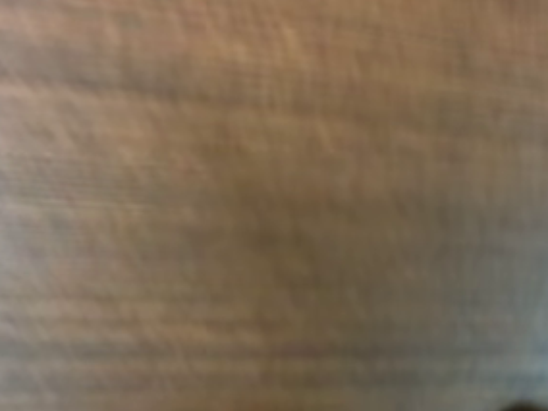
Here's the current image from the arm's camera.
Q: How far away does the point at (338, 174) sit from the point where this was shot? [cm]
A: around 10.9 cm
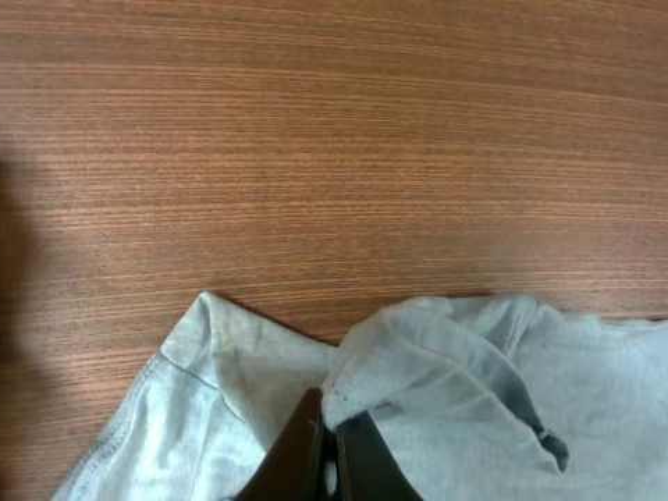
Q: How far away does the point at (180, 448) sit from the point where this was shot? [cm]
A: around 20.4 cm
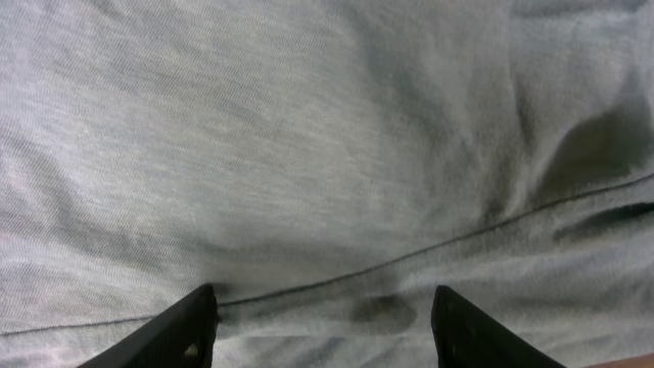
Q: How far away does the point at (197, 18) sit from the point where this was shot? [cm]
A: around 8.5 cm
